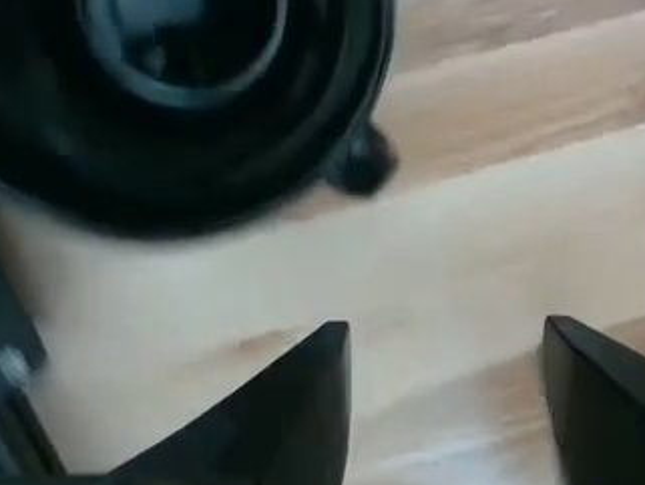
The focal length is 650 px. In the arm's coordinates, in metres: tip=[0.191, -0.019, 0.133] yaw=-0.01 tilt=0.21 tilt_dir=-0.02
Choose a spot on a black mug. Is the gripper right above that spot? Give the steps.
Black mug: at (129, 15)
Where the gripper would land: (332, 153)
Gap right in the image ≈ -0.066 m
Gap up in the image ≈ 0.050 m
Image right, in the arm's axes = (cos(yaw), sin(yaw)) = (cos(-0.01), sin(-0.01)) = (1.000, -0.010)
Image up, in the arm's axes = (-sin(yaw), cos(yaw)) = (0.010, 1.000)
Move = gap right · image right + gap up · image up = -0.066 · (1.000, -0.010) + 0.050 · (0.010, 1.000) = (-0.066, 0.051) m
New position = tip + move = (0.191, -0.019) + (-0.066, 0.051) = (0.125, 0.032) m
Distance to move = √((-0.066)² + 0.051²) = 0.083 m
Lined up (within 0.02 m)? 0.083 ≥ 0.02, so no
